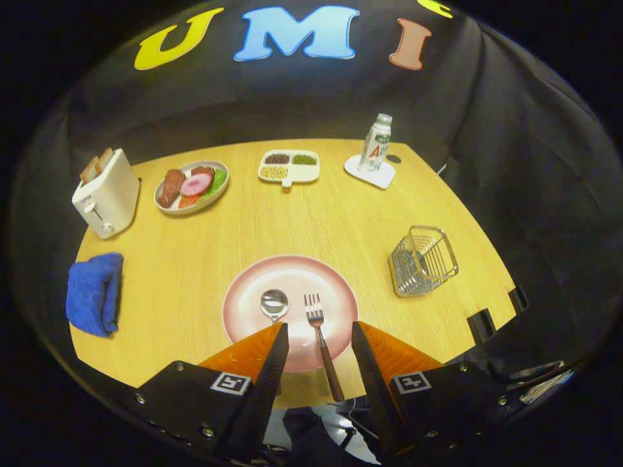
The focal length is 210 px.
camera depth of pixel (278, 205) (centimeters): 42.6
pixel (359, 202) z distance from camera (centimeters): 45.8
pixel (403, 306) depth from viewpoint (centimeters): 29.6
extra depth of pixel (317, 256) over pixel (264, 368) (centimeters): 26.8
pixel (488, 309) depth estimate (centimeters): 29.1
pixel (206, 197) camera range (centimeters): 41.6
